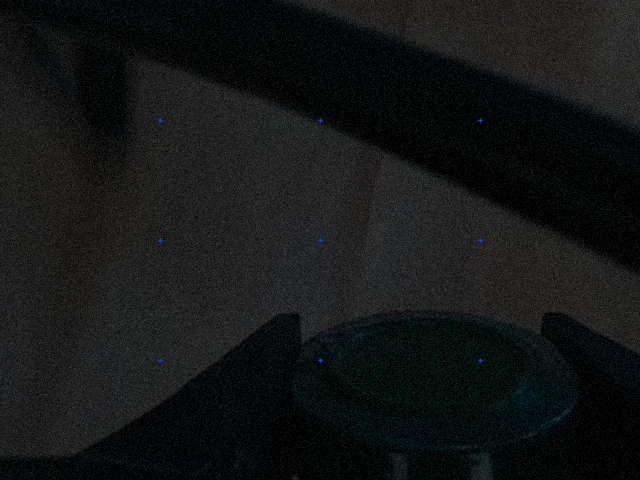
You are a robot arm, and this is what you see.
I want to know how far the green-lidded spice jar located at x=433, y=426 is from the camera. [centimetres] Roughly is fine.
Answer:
7 centimetres
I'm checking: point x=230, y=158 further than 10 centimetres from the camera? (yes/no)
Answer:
yes
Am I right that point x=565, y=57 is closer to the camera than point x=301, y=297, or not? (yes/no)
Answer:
no
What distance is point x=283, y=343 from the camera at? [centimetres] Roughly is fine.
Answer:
9 centimetres
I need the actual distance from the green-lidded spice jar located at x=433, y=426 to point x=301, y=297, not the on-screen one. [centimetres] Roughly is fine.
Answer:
14 centimetres
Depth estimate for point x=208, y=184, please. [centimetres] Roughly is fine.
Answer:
22 centimetres
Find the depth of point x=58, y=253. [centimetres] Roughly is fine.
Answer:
21 centimetres
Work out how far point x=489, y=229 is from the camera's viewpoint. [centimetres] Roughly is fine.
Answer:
22 centimetres
